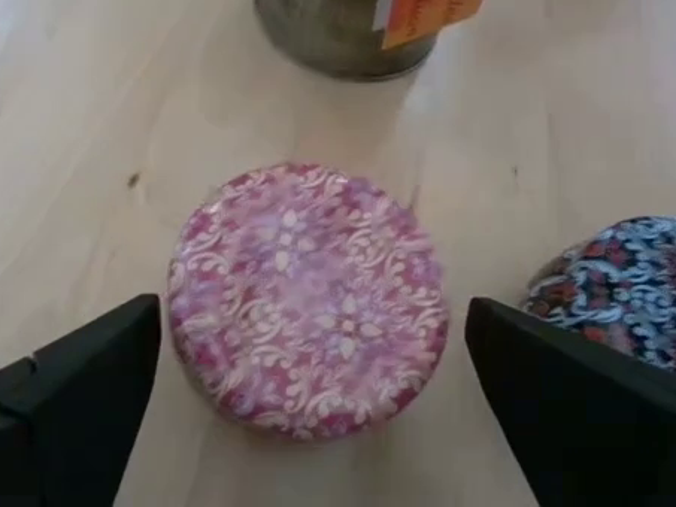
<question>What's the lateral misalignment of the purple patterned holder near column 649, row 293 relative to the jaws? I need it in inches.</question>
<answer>right: 3.0 inches</answer>
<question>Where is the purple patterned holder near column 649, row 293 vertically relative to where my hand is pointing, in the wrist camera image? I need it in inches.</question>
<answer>up: 0.2 inches</answer>
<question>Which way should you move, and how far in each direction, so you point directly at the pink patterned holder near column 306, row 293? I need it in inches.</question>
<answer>left: 0.2 inches; up: 0.4 inches</answer>
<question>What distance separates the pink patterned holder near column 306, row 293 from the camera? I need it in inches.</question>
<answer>around 4.0 inches</answer>
